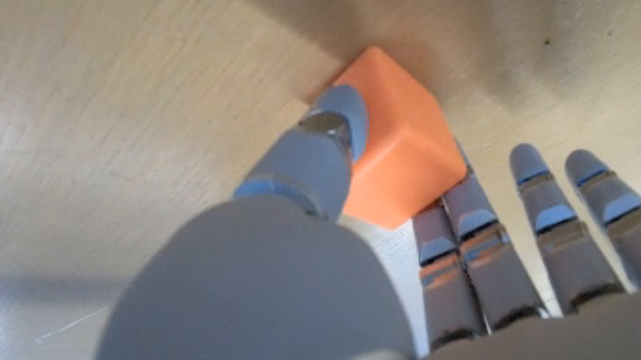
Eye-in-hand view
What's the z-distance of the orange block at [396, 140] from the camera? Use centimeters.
It's about 11.0 centimeters away.
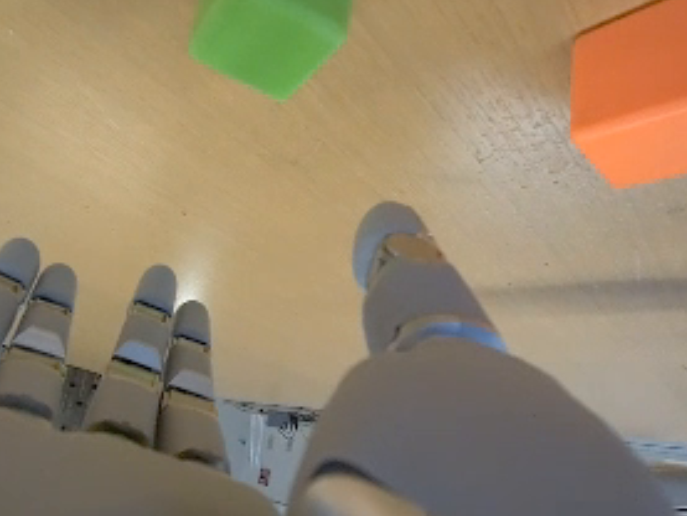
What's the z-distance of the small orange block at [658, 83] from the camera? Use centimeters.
It's about 21.6 centimeters away.
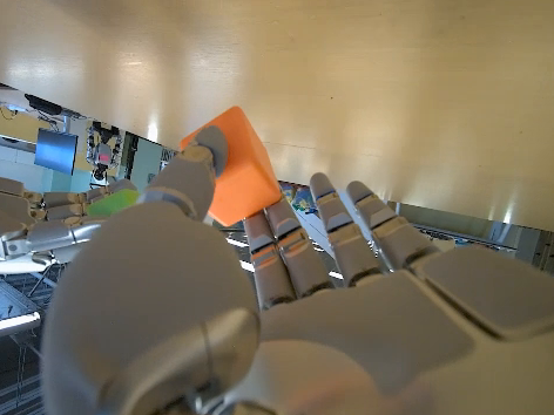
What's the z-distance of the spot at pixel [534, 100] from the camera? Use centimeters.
It's about 28.4 centimeters away.
